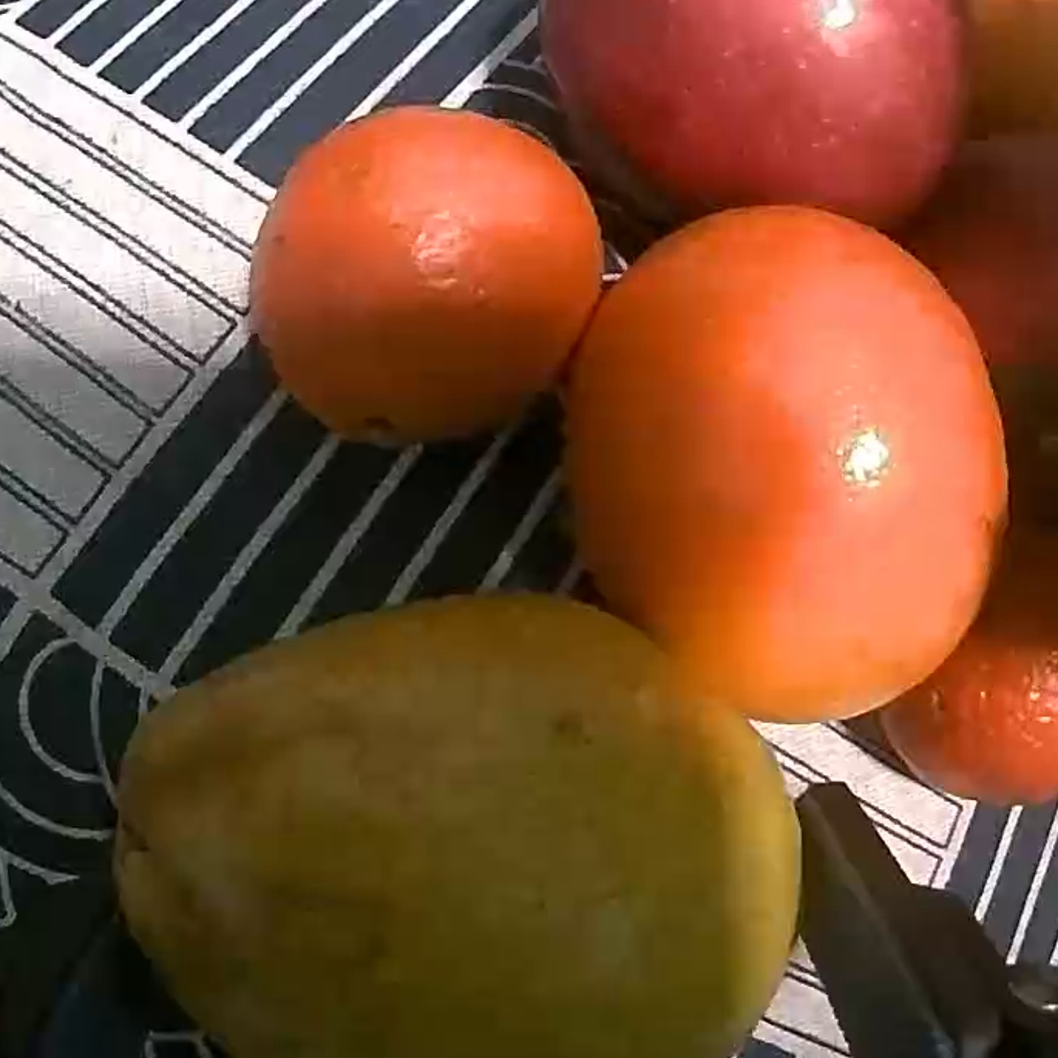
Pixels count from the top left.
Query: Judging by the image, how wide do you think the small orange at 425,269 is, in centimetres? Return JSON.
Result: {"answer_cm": 4.4}
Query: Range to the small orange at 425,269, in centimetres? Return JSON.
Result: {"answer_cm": 10.7}
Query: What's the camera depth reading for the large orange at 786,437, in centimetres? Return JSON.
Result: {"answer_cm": 9.6}
